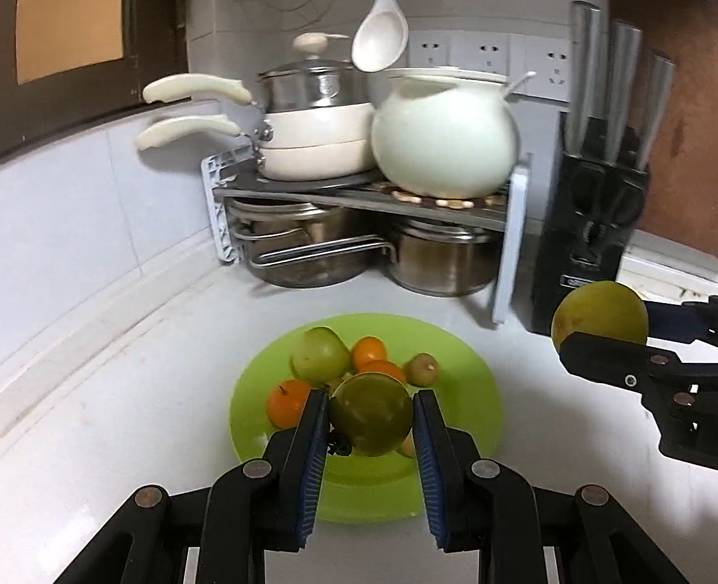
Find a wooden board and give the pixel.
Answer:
[692,104]

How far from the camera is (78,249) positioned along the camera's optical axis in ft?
1.109

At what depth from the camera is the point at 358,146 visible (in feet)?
1.335

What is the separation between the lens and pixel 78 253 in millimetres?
339

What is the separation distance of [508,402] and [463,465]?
0.825 ft

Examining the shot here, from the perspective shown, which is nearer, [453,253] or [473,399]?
[473,399]

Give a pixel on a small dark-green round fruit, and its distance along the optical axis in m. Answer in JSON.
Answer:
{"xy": [372, 419], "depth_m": 0.107}

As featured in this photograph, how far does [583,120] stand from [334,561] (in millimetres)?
376

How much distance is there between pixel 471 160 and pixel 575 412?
248mm

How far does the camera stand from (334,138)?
39.7 cm

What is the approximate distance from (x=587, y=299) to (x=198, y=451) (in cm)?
29.5

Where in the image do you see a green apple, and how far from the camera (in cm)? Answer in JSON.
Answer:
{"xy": [319, 355], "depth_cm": 29.9}

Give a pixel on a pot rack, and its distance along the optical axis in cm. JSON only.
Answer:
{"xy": [363, 194], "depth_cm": 38.8}

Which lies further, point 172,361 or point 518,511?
point 172,361

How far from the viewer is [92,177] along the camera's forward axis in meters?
0.332

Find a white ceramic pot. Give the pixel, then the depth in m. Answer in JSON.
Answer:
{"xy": [444, 140], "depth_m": 0.305}

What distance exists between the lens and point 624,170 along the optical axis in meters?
0.240

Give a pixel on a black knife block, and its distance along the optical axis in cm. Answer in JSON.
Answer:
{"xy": [590, 236], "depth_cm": 30.1}

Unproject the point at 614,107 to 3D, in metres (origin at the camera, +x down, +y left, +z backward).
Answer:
(-0.151, -0.202, -0.213)

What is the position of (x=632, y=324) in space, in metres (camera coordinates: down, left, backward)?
(0.013, -0.123, -0.131)

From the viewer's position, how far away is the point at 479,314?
0.412 m

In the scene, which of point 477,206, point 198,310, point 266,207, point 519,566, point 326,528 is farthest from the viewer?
point 198,310

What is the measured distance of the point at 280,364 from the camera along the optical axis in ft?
1.083
